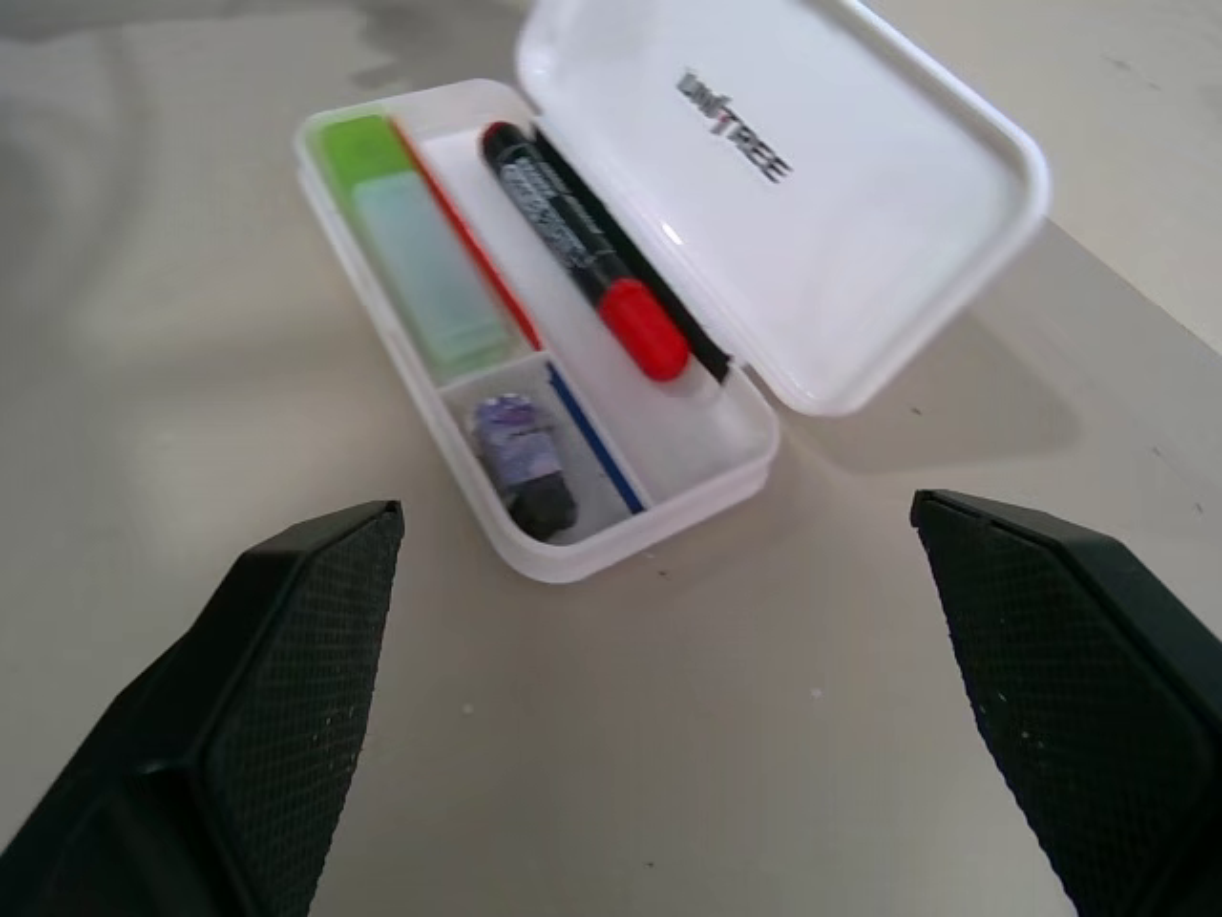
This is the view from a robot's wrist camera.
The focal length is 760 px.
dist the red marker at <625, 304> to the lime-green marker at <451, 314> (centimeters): 5
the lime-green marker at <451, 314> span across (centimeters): 3
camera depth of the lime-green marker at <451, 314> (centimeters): 24
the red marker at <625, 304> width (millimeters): 17
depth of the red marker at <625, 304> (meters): 0.24
